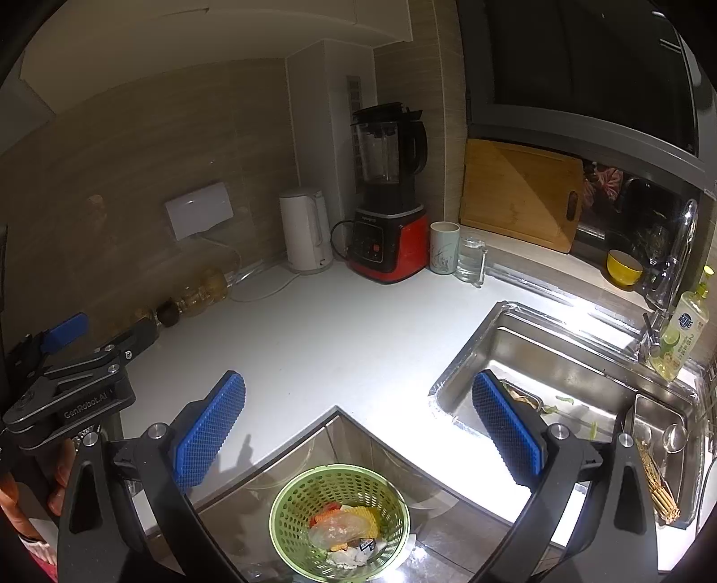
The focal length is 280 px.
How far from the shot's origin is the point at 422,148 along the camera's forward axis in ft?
1.931

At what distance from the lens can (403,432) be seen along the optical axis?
398 mm

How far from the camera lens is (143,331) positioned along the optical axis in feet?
0.442

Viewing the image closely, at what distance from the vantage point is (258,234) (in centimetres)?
86.5

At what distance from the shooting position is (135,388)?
476mm

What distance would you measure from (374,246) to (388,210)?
0.105 m

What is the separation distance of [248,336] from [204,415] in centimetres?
58.4

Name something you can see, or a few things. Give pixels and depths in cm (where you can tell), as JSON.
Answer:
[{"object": "L-shaped white tabletop", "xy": [358, 332], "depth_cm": 61.3}, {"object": "green perforated basket", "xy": [287, 520], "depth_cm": 42.9}, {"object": "trash", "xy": [342, 531], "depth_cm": 47.0}, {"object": "soap bottle", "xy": [683, 329]}, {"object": "steel sink", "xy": [582, 358], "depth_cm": 52.1}, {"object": "tap", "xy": [672, 268]}]

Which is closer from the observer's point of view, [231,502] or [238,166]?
[231,502]

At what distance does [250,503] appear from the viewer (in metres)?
0.388

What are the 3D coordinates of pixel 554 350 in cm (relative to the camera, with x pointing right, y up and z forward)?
(51.3, -14.3, 57.9)

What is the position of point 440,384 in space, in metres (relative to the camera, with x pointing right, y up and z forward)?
(0.151, -0.162, 0.472)

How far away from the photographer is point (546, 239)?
0.698m

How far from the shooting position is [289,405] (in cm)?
45.7

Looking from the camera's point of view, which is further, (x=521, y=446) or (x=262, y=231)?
(x=262, y=231)

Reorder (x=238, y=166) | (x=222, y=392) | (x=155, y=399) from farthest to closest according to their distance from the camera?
(x=238, y=166) → (x=155, y=399) → (x=222, y=392)

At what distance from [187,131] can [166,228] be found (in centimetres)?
28.5

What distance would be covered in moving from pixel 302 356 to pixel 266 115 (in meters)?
0.737
